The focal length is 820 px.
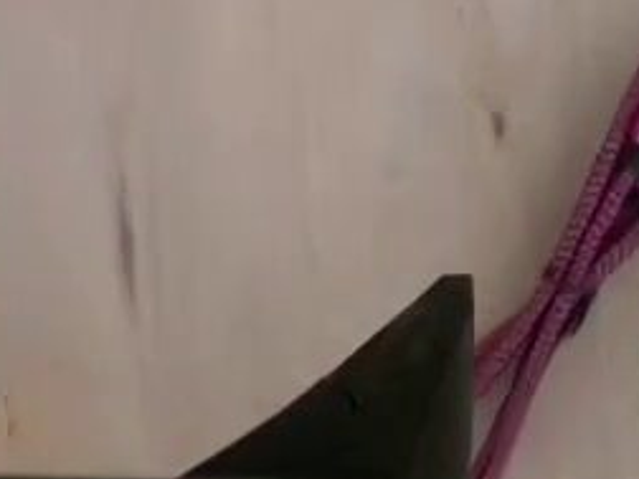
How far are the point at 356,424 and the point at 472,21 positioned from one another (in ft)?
0.396

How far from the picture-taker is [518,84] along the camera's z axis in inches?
6.59

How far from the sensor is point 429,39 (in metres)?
0.171

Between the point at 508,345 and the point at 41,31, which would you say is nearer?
the point at 508,345

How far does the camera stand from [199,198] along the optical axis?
190 mm

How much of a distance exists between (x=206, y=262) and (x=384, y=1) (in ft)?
0.229

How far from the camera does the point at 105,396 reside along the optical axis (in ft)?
0.661

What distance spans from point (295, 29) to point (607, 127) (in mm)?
70

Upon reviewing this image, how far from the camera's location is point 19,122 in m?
0.199

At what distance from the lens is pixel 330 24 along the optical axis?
0.579ft

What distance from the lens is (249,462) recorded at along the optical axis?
0.209ft

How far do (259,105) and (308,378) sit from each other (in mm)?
61

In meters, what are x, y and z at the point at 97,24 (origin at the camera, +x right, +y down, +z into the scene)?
(-0.049, -0.049, 0.191)

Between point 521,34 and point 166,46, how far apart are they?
0.257 feet

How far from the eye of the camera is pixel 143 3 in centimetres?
18.8

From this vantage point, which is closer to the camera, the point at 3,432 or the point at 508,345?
the point at 508,345

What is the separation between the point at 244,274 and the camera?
0.189 m

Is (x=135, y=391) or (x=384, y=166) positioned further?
(x=135, y=391)

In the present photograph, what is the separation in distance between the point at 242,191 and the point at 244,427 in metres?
0.053

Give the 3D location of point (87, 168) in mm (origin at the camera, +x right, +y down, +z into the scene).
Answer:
(-51, -17, 196)

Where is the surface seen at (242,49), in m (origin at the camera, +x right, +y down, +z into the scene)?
(-0.016, -0.042, 0.183)
